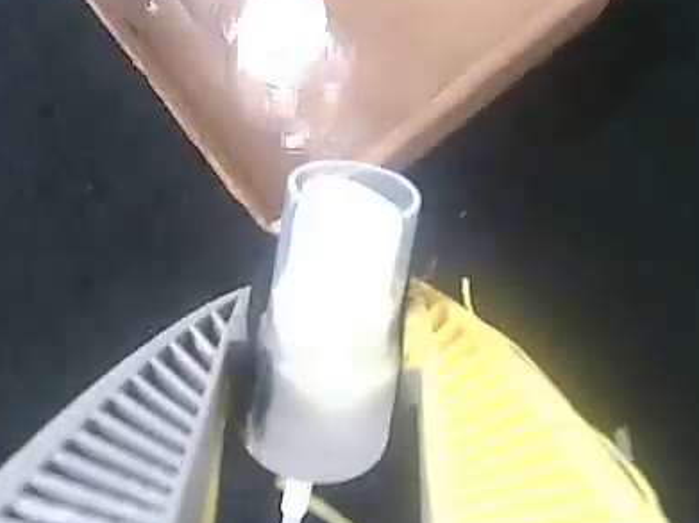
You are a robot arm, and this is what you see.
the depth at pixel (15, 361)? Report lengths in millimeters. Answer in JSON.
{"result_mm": 357}
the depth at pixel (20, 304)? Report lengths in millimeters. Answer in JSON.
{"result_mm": 360}
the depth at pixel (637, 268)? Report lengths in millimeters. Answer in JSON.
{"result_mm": 342}
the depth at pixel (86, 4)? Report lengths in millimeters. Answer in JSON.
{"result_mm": 378}
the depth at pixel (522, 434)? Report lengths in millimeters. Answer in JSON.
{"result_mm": 102}
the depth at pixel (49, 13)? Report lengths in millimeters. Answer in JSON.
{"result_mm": 378}
